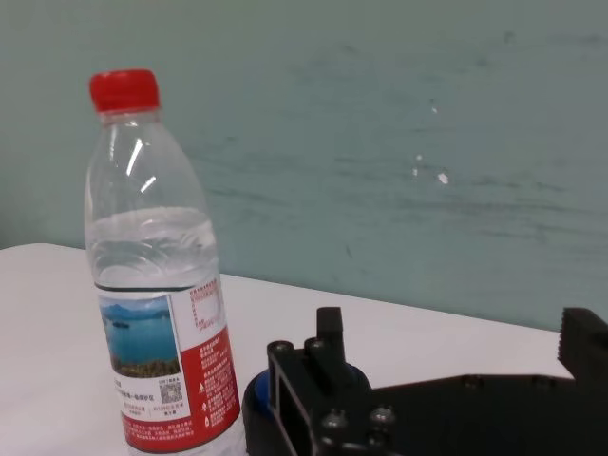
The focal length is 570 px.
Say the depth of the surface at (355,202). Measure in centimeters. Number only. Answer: 56.1
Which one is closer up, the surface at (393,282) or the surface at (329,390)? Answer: surface at (329,390)
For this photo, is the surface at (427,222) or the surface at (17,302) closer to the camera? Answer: surface at (427,222)
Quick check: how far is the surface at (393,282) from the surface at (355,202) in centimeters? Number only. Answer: 8.6
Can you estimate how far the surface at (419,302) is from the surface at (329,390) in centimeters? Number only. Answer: 43.0
